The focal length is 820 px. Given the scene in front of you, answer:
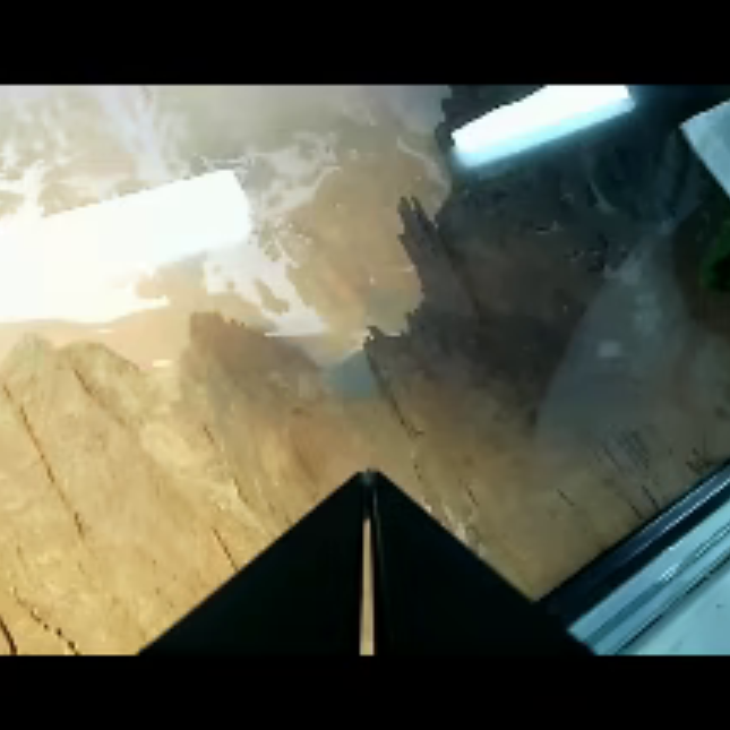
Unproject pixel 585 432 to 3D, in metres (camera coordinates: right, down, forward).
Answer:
(0.173, 0.053, 0.643)

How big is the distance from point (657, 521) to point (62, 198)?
50.0cm

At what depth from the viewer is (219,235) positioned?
548 mm

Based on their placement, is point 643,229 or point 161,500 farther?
point 643,229

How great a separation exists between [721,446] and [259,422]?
41.5cm

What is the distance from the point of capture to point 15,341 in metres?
0.471

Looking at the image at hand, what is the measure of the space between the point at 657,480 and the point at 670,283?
181mm

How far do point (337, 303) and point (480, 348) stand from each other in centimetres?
11.9

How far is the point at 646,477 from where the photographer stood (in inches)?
25.93

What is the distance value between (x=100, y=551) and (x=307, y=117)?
1.124 feet

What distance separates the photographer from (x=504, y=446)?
605 mm

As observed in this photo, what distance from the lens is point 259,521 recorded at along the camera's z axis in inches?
19.96

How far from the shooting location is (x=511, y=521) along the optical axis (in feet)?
1.936

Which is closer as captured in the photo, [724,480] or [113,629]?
[113,629]

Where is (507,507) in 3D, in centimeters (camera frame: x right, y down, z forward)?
(10.3, 10.4, 59.2)

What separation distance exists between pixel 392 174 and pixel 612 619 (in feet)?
1.214

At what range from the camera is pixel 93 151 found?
523mm

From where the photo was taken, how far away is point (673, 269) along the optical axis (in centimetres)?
73.3

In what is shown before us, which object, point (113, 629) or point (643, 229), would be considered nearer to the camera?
point (113, 629)

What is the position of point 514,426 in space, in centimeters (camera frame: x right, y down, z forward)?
(11.2, 4.6, 61.4)

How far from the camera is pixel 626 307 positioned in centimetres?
69.7
